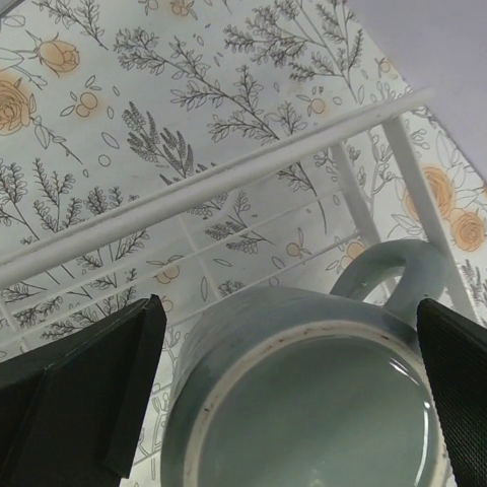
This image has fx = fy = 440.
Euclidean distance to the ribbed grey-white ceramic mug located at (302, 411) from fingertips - 3.5 cm.
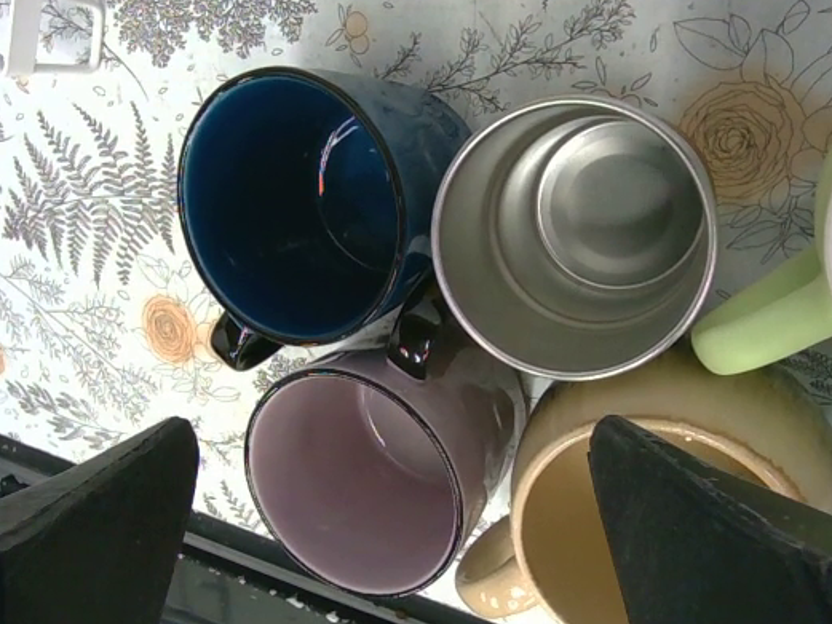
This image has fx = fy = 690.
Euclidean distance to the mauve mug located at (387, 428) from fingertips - 16.6 cm.
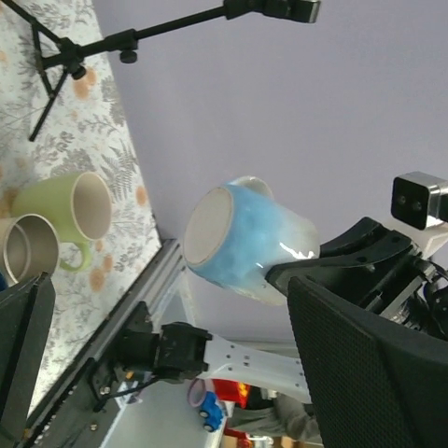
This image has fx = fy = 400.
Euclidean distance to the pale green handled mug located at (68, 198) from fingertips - 31.1 cm.
